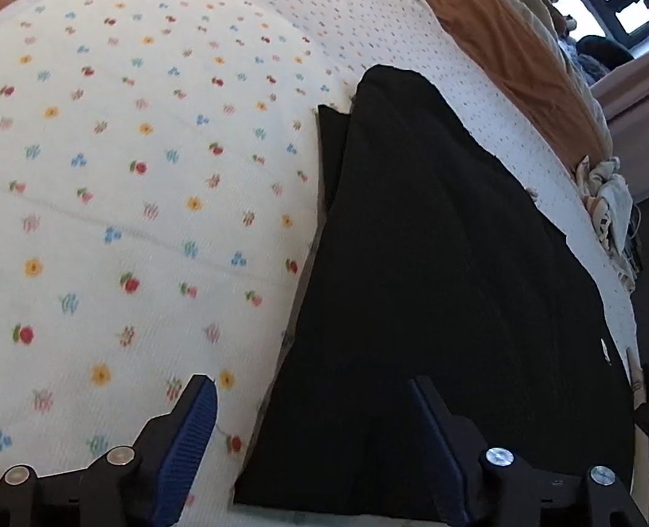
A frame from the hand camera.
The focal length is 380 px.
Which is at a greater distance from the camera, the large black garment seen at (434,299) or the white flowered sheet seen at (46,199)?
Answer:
The large black garment.
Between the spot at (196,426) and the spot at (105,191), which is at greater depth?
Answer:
The spot at (105,191).
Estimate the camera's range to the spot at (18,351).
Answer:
3.6 inches.
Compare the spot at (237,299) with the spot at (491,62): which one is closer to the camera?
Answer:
The spot at (237,299).
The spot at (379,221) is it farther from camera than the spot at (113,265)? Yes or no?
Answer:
Yes.
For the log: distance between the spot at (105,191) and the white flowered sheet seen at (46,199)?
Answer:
1.0 inches.
